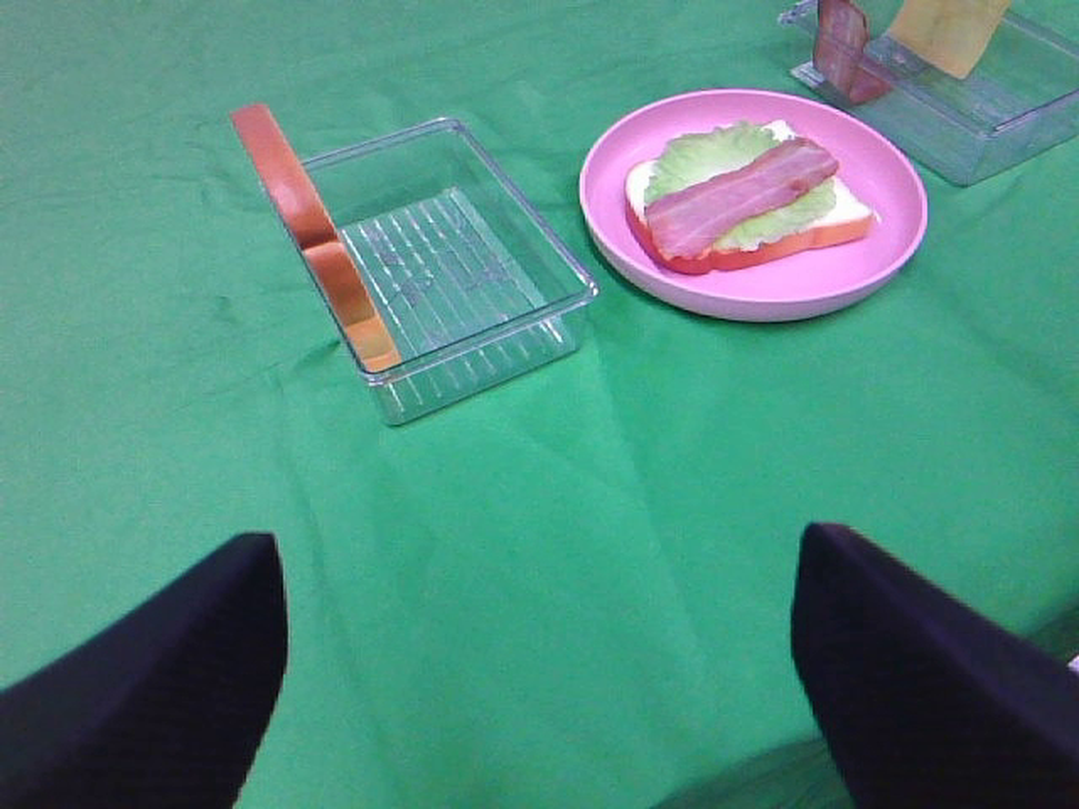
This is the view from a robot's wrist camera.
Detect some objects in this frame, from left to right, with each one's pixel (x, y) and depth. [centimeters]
1. clear plastic basket: [471, 292]; 50.7 cm
2. bacon strip: [687, 223]; 49.6 cm
3. green lettuce leaf: [690, 159]; 53.0 cm
4. pink plate: [813, 283]; 49.8 cm
5. bacon strip: [843, 29]; 58.7 cm
6. white bread slice: [850, 218]; 50.5 cm
7. clear plastic basket: [1020, 101]; 62.5 cm

